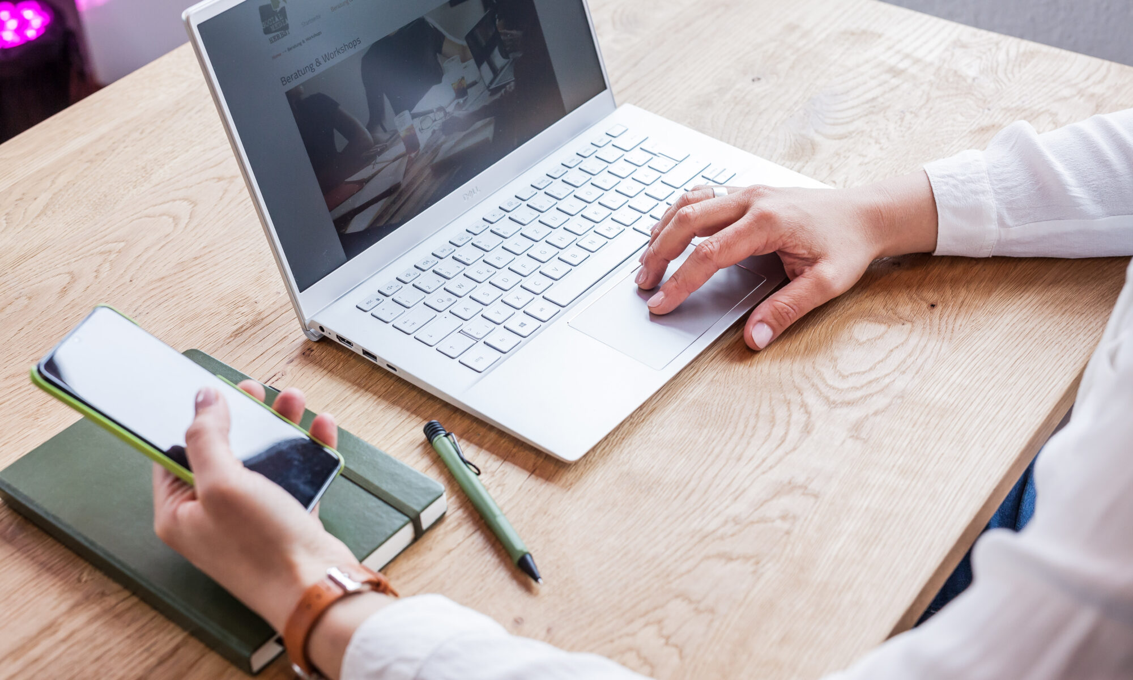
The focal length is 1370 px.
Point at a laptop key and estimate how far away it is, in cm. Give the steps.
Pixel: (596, 268)
Edge pixels: (548, 300), (642, 234)
Size in the image = √((642 - 548)² + (300 - 234)²) = 115 px
Physical size ≈ 7.7 cm
Depth = focal length · physical size / size in the image = 1370 · 7.7 / 115 = 91.7 cm
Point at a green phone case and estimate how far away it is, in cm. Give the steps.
Pixel: (135, 438)
Edge pixels: (33, 382), (341, 470)
Size in the image = √((341 - 33)² + (470 - 382)²) = 320 px
Physical size ≈ 16.7 cm
Depth = focal length · physical size / size in the image = 1370 · 16.7 / 320 = 71.5 cm
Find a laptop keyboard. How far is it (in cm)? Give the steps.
Pixel: (539, 247)
Edge pixels: (403, 332), (685, 152)
Size in the image = √((685 - 403)² + (332 - 152)²) = 335 px
Physical size ≈ 22.7 cm
Depth = focal length · physical size / size in the image = 1370 · 22.7 / 335 = 92.8 cm
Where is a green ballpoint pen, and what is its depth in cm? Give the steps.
Pixel: (480, 496)
Edge pixels: (428, 421), (539, 582)
Size in the image = √((539 - 428)² + (582 - 421)²) = 196 px
Physical size ≈ 11.2 cm
Depth = focal length · physical size / size in the image = 1370 · 11.2 / 196 = 78.3 cm
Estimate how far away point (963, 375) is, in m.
0.835
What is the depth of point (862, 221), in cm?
90.6
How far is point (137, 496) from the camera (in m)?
0.767
